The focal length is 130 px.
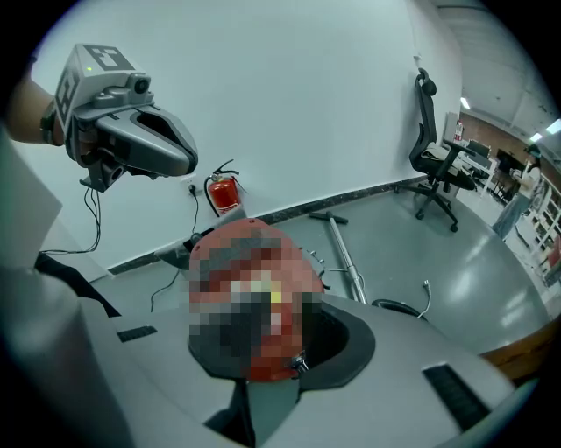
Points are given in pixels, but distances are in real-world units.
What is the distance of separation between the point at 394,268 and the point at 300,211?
2.211ft

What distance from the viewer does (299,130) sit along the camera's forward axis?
58.6 cm

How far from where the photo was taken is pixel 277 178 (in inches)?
28.23

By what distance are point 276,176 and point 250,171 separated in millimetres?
148

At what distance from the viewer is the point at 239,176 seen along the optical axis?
25.34 inches

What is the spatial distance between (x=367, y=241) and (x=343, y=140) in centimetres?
63.1

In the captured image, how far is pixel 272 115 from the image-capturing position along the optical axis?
0.506m

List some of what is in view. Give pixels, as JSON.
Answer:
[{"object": "vacuum", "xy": [254, 288]}]

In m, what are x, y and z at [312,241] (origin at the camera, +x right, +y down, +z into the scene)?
(0.181, 0.100, 0.765)

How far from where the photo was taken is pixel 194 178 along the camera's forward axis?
22.30 inches

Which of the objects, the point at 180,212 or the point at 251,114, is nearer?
the point at 251,114

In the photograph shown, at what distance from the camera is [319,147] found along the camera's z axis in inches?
26.37

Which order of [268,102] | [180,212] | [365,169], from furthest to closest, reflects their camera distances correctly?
[365,169]
[180,212]
[268,102]

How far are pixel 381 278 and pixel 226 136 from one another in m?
0.998

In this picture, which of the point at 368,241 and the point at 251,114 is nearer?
the point at 251,114

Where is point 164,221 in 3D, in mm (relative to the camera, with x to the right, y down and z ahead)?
(-690, -19, 627)

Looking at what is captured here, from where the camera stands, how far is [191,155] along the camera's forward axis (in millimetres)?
101

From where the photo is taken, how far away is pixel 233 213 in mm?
351
